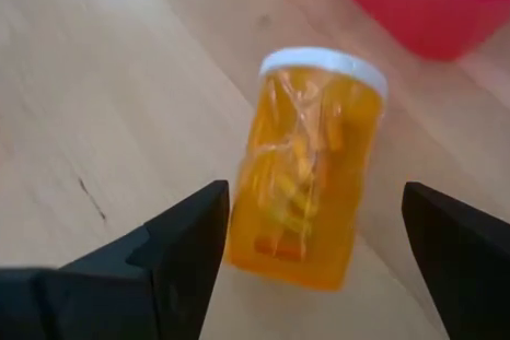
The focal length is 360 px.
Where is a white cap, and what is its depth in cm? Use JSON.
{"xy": [324, 60], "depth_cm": 11.4}
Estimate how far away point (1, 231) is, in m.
0.141
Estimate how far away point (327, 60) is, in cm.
11.4
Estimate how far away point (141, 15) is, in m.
0.175
